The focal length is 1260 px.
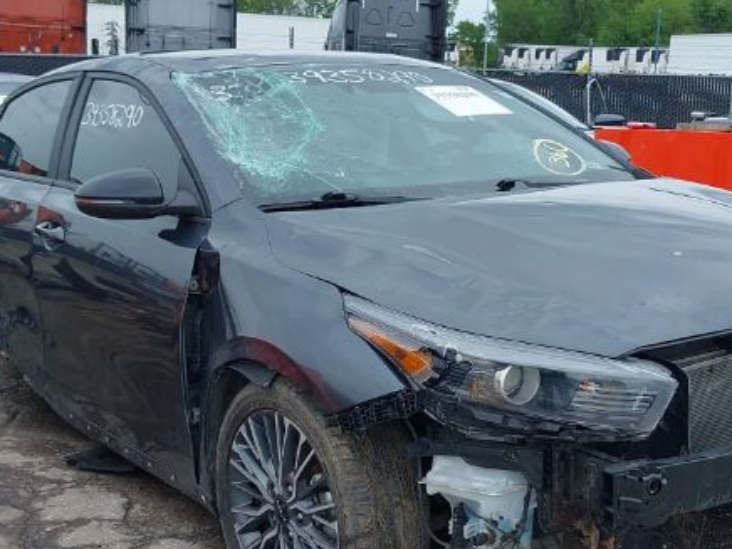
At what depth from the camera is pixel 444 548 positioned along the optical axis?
3283mm

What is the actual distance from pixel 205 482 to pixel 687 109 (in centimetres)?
1964

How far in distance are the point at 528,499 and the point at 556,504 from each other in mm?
73

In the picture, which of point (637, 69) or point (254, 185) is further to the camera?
point (637, 69)

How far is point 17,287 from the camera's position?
5.13 meters

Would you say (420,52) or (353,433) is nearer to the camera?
(353,433)

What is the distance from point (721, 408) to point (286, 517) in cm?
121

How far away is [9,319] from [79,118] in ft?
3.31

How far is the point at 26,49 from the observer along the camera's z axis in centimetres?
2328

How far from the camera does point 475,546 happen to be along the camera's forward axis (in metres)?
3.06

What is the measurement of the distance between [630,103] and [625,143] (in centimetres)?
1485

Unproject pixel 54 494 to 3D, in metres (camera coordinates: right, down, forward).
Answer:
(-1.17, 0.83, 4.74)

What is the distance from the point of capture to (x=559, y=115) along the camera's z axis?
4.99 metres

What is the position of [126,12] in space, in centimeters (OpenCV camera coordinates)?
(-416, -455, 2230)

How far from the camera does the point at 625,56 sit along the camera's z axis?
41.9m

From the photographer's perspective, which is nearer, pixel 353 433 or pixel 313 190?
pixel 353 433

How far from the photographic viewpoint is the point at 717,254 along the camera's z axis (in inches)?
135

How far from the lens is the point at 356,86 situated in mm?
4451

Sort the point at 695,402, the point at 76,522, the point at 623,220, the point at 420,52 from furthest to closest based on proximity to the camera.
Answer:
the point at 420,52
the point at 76,522
the point at 623,220
the point at 695,402

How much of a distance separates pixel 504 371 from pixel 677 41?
1769 inches

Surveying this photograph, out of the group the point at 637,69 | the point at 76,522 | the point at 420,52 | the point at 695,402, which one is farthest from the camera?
the point at 637,69

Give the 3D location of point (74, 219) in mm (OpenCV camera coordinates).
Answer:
(-1046, -198, 4578)

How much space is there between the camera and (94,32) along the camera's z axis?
3720 cm
